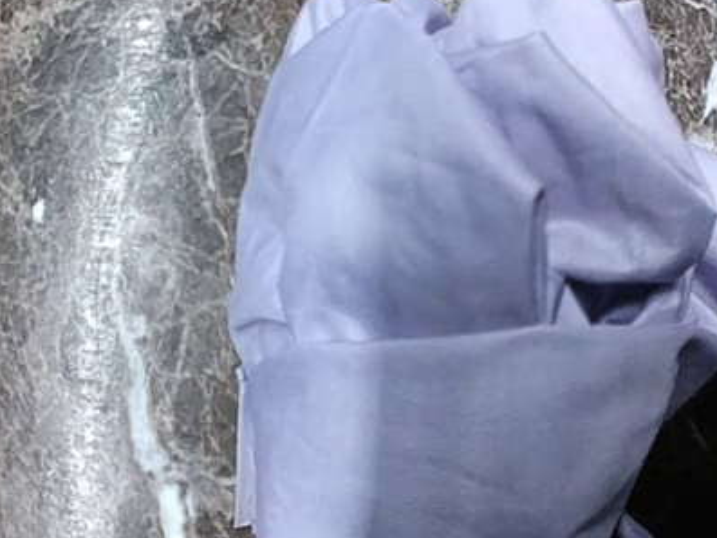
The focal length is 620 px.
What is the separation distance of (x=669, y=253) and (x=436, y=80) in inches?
1.18

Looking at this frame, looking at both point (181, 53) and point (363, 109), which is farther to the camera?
point (181, 53)

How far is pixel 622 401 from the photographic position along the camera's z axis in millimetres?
58

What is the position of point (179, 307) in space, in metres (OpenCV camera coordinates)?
(-0.035, 0.008, 0.119)

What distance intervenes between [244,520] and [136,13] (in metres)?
0.111

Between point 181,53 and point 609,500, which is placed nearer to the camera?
point 609,500

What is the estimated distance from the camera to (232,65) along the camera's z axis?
0.128 meters

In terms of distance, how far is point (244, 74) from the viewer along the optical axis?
12.8cm

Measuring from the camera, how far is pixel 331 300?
0.062 m

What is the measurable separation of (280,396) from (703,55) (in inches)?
5.75

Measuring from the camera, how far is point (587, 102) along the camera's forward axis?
0.187 ft

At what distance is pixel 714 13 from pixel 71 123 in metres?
0.170

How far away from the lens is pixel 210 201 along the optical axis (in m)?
0.123

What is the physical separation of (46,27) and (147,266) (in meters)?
0.063

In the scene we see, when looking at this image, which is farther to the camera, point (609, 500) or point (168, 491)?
point (168, 491)

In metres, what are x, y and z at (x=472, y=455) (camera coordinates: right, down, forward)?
(0.011, 0.018, 0.058)

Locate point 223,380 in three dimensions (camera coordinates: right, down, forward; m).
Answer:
(-0.027, 0.022, 0.118)

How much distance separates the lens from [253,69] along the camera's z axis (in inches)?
5.04

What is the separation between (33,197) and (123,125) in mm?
25

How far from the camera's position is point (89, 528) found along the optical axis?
0.110 m

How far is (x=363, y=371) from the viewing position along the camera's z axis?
0.195 ft
